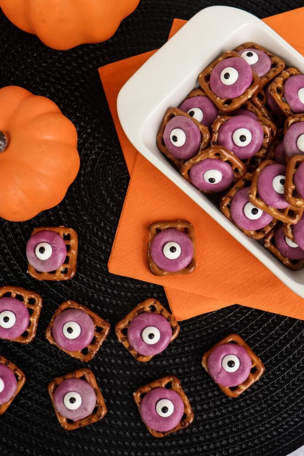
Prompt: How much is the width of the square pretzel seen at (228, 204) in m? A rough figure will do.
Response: 0.03 m

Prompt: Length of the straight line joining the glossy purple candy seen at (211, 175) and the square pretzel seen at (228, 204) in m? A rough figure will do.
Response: 0.02 m

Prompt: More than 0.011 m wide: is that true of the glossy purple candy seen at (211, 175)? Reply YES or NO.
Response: YES

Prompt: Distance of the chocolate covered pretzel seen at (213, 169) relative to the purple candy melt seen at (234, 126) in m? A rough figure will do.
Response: 0.03 m

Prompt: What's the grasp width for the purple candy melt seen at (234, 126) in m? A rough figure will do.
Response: 0.03 m

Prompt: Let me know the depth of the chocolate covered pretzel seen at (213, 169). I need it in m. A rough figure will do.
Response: 0.38 m

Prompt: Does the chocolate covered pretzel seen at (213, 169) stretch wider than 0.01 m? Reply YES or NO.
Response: YES

